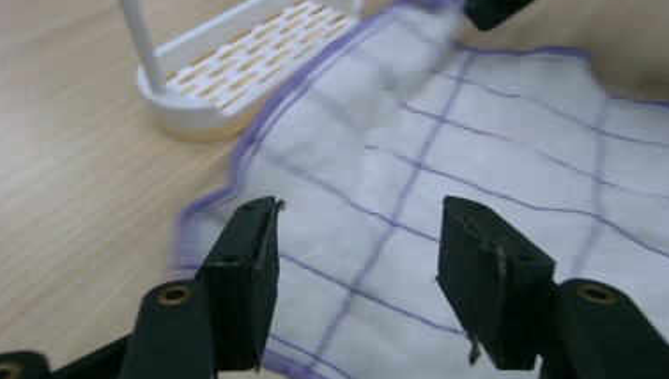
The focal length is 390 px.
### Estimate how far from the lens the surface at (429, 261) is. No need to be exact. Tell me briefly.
Depth: 18 cm.

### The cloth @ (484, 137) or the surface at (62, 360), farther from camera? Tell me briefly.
Farther: the cloth @ (484, 137)

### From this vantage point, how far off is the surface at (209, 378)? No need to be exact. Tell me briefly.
Its depth is about 5 cm.

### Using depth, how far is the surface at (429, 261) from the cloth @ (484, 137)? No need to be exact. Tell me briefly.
Straight line: 9 cm.

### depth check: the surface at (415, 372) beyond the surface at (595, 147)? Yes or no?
no

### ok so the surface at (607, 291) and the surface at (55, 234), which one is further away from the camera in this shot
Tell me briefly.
The farther one is the surface at (55, 234).

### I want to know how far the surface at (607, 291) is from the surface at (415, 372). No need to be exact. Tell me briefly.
Roughly 10 cm.

